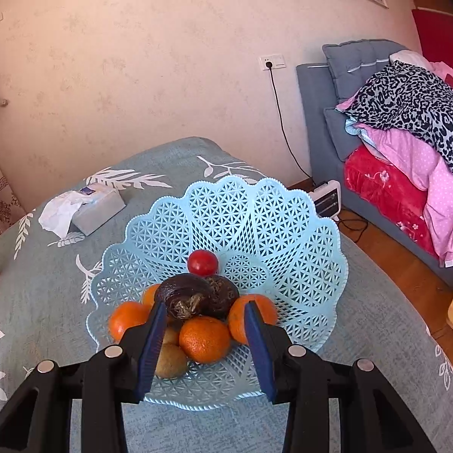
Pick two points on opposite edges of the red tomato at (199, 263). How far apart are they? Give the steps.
True size ≈ 3.0 cm
Edge pixels: (186, 263), (218, 263)
Size in pixels = 218 − 186 = 32 px
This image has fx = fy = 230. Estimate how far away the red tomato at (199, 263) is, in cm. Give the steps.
Depth = focal length × true size ÷ size in pixels = 230 × 3.0 ÷ 32 = 21.6 cm
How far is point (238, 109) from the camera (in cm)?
107.5
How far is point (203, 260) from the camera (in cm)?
21.6
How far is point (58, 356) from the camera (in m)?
0.210
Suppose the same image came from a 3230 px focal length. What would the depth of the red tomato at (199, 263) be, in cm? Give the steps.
Depth = focal length × true size ÷ size in pixels = 3230 × 3.0 ÷ 32 = 302.8 cm
